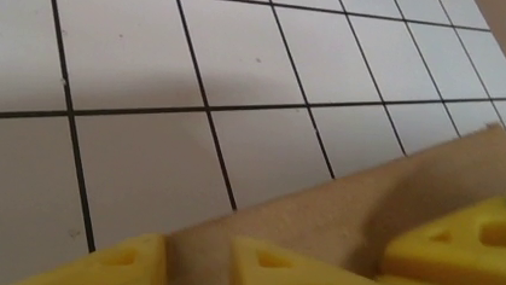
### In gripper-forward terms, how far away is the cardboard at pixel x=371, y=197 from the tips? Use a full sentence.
The fingertips would come level with the cardboard at pixel x=371, y=197 after a forward move of 4.6 cm.

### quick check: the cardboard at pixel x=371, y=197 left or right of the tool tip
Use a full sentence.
Horizontally, the cardboard at pixel x=371, y=197 is offset from the gripper to the right.

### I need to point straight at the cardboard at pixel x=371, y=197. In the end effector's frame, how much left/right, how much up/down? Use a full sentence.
Aligning the claw with the cardboard at pixel x=371, y=197 in the end effector's frame takes 5.4 cm to the right and 2.3 cm down.

